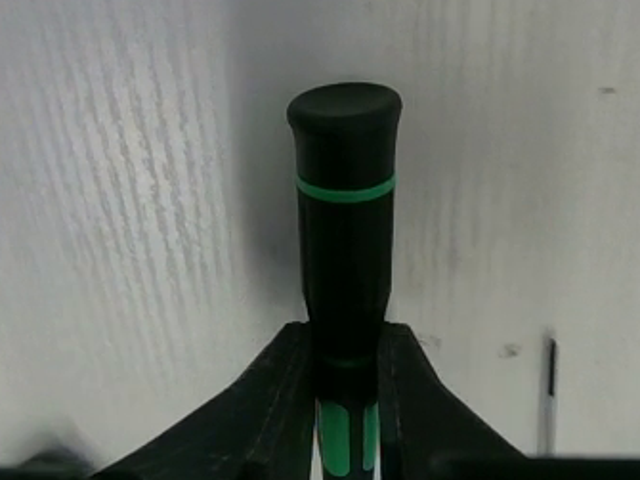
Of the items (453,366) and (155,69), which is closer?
(155,69)

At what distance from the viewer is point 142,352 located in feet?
0.541

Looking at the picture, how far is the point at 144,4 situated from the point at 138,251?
0.048 metres

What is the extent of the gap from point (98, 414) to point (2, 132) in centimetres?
6.7

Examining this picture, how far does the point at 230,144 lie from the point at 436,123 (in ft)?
0.130

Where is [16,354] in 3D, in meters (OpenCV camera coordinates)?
(-0.065, 0.025, 0.164)

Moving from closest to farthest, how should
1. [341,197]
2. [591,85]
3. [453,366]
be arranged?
1. [341,197]
2. [591,85]
3. [453,366]

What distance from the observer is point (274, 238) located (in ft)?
0.503

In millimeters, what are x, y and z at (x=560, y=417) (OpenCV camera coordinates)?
(59, 44, 179)

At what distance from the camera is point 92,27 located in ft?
0.438

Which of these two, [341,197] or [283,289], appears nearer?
[341,197]

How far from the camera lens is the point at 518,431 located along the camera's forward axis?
18.0 centimetres

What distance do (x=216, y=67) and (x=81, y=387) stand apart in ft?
0.258

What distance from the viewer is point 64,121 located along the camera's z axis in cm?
14.1

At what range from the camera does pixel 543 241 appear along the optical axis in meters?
0.156

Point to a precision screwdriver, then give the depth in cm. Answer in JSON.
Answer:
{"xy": [342, 199], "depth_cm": 12.0}

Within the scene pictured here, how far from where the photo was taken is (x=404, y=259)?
0.514 ft

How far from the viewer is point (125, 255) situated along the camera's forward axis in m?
0.154
